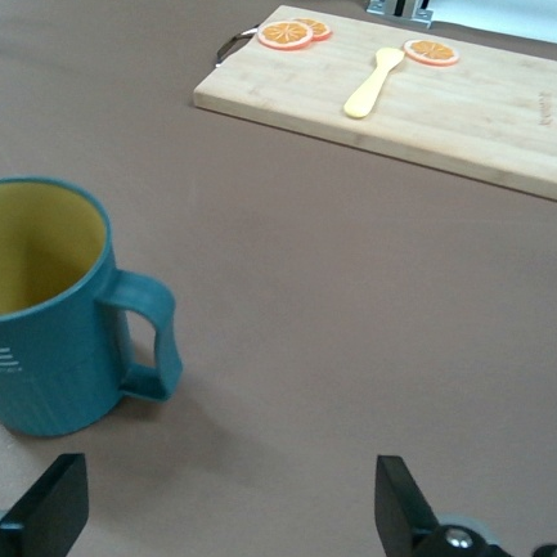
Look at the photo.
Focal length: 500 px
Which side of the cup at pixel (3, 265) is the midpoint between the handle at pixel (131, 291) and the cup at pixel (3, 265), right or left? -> right
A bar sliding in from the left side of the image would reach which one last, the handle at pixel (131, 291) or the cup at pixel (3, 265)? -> the handle
